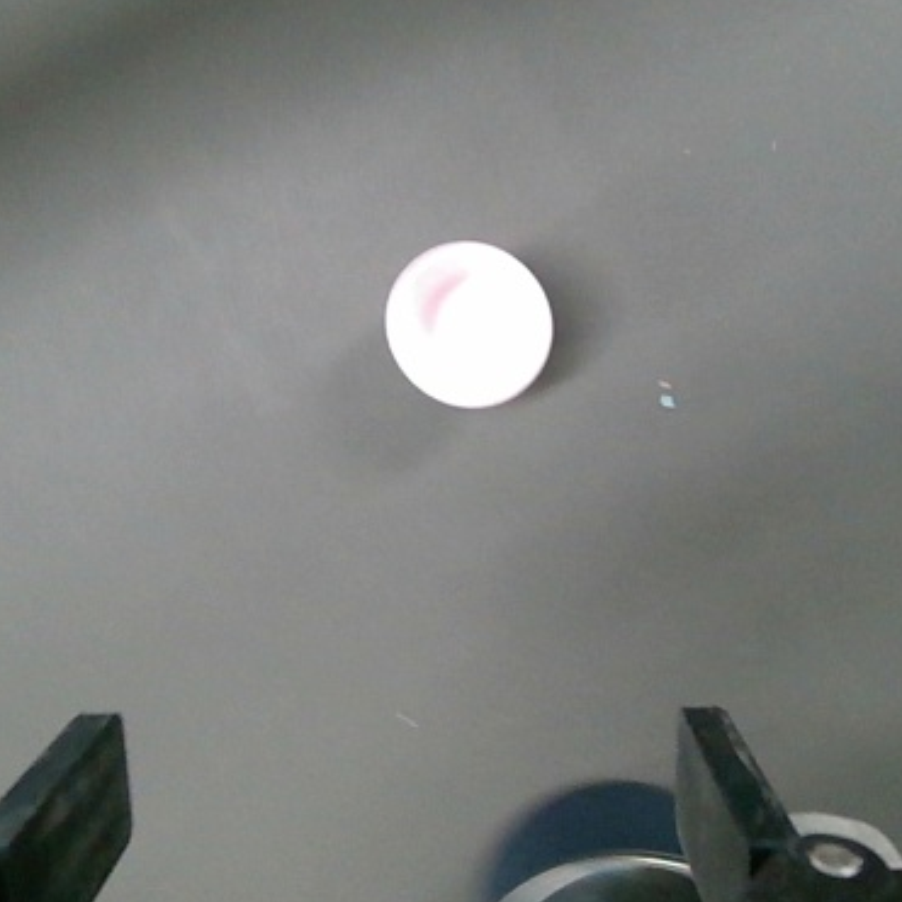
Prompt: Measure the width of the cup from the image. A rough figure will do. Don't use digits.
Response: Eighty-seven millimetres.

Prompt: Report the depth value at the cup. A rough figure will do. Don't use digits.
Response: Four hundred eighty-nine millimetres.

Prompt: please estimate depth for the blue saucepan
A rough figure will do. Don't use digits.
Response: Five hundred nineteen millimetres.

